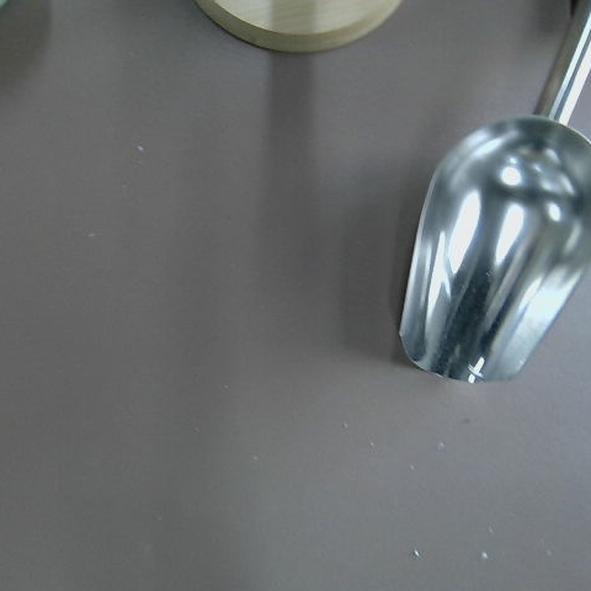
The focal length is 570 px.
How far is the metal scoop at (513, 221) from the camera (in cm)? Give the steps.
Real size ≈ 21.4 cm
Opposite edges: (468, 380), (567, 32)
Size in pixels = sqrt((567 - 468)^2 + (380 - 32)^2) = 362 px
Distance from the camera = focal length * real size / size in pixels = 570 * 21.4 / 362 = 33.7 cm
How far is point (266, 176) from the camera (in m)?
0.333
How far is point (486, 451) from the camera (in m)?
0.332
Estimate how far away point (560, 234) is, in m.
0.314
